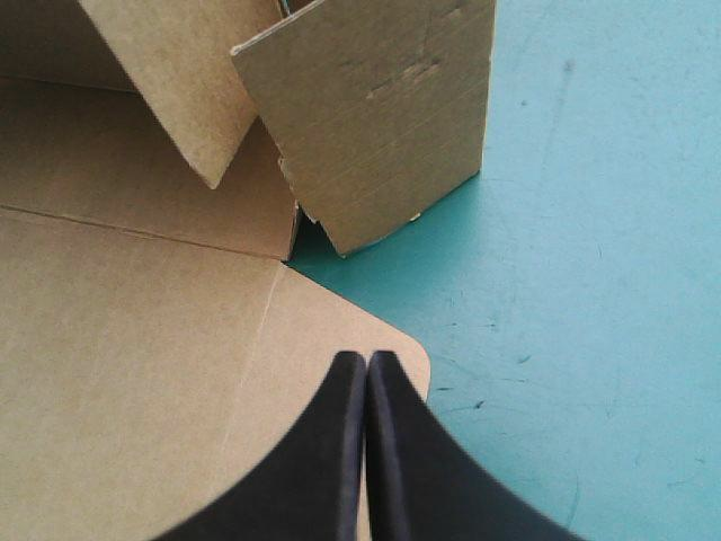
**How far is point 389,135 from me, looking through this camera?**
It's about 0.248 m away.

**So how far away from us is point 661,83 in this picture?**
The camera is 0.335 m from point 661,83.

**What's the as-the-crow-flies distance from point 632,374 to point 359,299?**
Just about 0.145 m.

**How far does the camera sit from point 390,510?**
Around 0.067 m.

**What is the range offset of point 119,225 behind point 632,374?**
About 0.066 m further away.

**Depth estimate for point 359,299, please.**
Looks like 0.315 m.

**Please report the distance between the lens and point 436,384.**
I'd say 0.293 m.

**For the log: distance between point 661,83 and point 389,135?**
My estimate is 0.194 m.

